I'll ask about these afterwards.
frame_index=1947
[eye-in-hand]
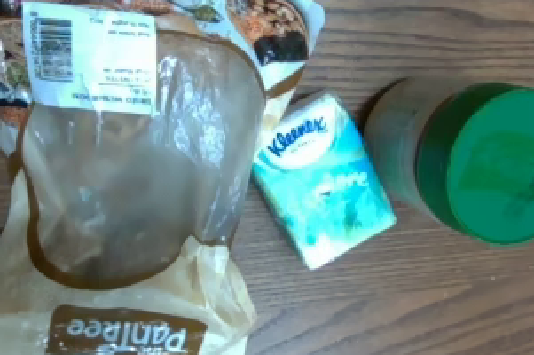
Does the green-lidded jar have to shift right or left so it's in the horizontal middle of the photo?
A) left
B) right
A) left
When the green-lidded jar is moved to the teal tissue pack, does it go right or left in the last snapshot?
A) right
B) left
B) left
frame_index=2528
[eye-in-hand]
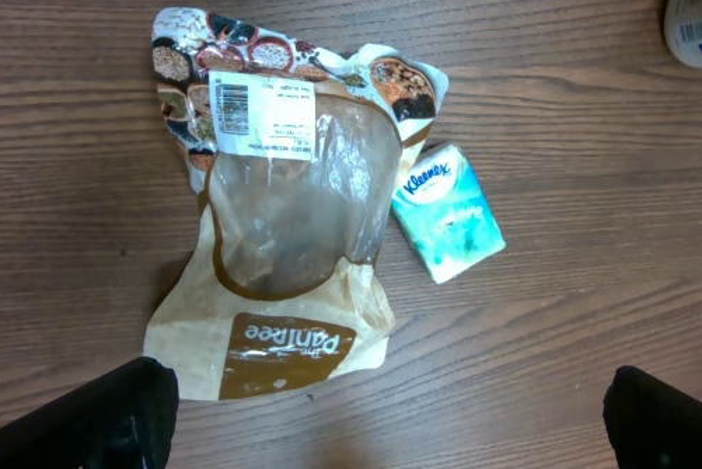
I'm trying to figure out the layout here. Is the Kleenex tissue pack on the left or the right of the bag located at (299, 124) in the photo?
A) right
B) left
A) right
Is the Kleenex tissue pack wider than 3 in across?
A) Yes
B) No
B) No
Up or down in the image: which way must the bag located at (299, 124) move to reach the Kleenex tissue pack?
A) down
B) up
A) down
